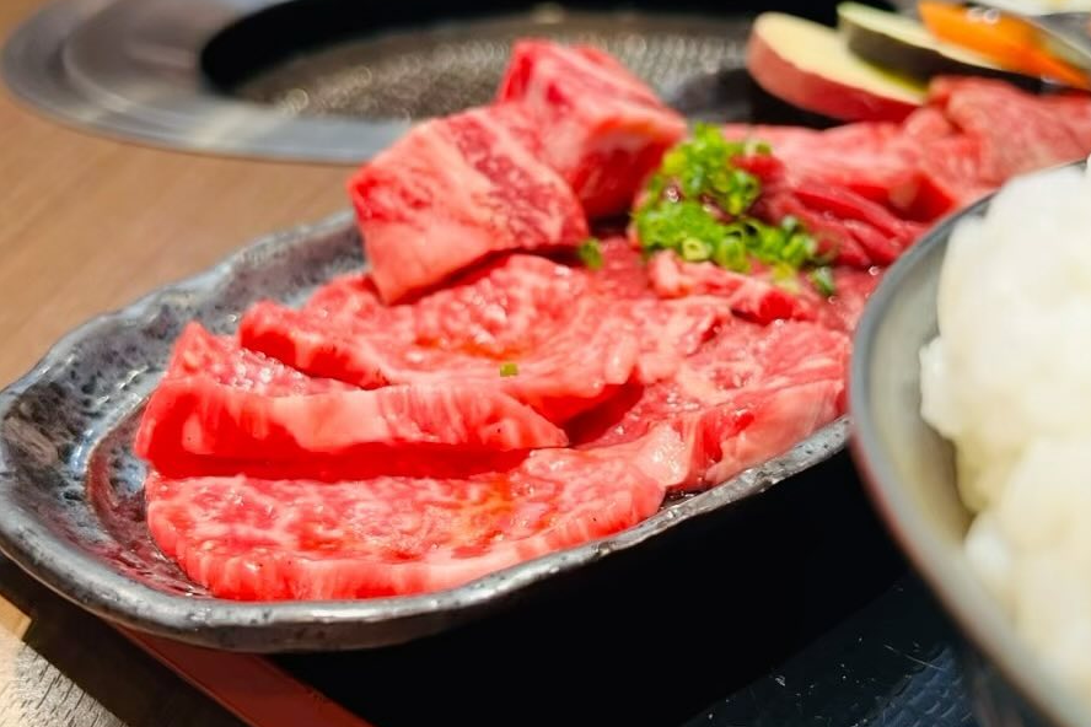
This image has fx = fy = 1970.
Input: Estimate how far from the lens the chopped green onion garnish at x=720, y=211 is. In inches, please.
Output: 16.2in
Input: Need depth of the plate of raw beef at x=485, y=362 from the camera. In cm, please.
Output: 37.3cm
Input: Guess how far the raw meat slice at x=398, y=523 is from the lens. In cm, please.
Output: 32.8cm
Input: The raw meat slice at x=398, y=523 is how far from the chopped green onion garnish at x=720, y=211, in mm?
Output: 118mm
